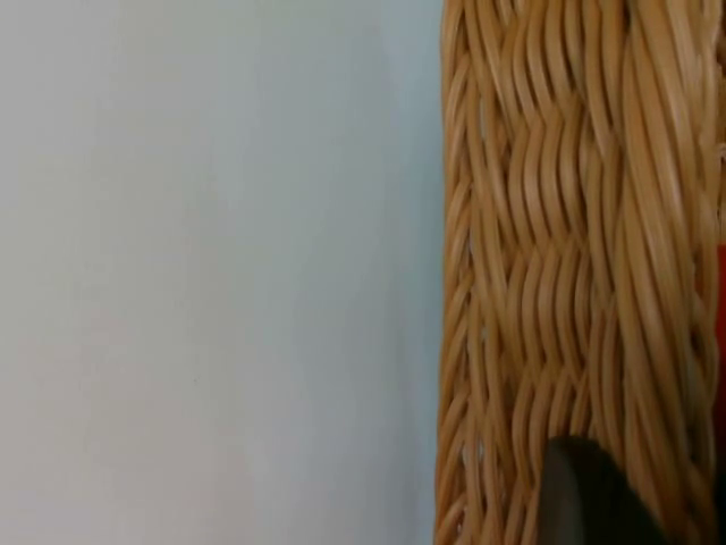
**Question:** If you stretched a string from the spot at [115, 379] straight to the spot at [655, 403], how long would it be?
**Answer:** roughly 7.3 in

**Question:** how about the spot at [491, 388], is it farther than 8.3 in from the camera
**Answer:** no

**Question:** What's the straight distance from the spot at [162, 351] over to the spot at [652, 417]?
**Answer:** roughly 7.3 in

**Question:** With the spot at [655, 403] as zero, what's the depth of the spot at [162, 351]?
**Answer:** roughly 5.7 in

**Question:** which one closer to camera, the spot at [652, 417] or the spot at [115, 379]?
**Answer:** the spot at [652, 417]

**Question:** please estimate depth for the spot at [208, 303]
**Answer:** roughly 10.5 in

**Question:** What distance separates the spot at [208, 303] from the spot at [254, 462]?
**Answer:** roughly 2.5 in

